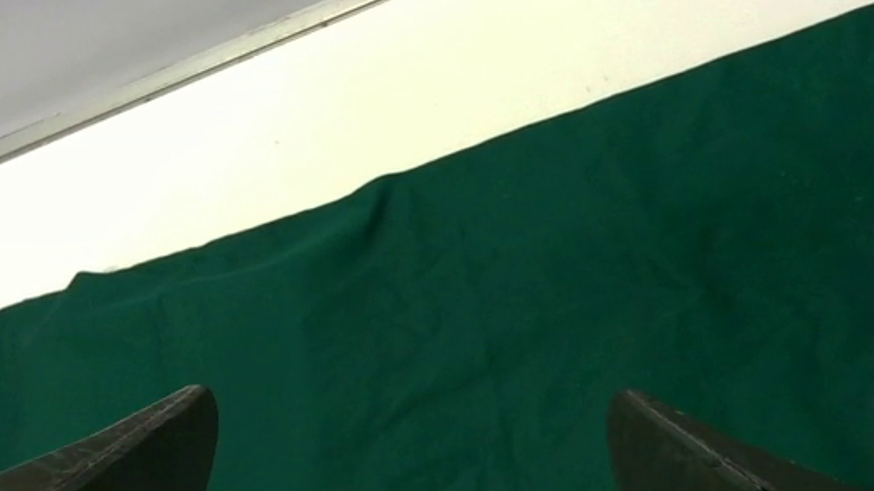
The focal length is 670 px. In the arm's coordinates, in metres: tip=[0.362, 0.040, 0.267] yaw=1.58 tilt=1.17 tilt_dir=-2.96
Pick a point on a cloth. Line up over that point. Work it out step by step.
Cloth: pixel (722, 241)
Going straight down, the gripper lands at: (574, 451)
Error right in the image ≈ 0.092 m
Error up in the image ≈ 0.119 m
Image right, in the arm's axes = (cos(yaw), sin(yaw)) = (cos(1.58), sin(1.58)) = (-0.009, 1.000)
Image up, in the arm's axes = (-sin(yaw), cos(yaw)) = (-1.000, -0.009)
Move = error right * image right + error up * image up = 0.092 * (-0.009, 1.000) + 0.119 * (-1.000, -0.009) = (-0.120, 0.091) m
New position = tip + move = (0.362, 0.040) + (-0.120, 0.091) = (0.242, 0.131) m
Distance to move = sqrt((-0.120)^2 + 0.091^2) = 0.151 m
Lined up already (within 0.02 m)? 0.151 >= 0.02, so no
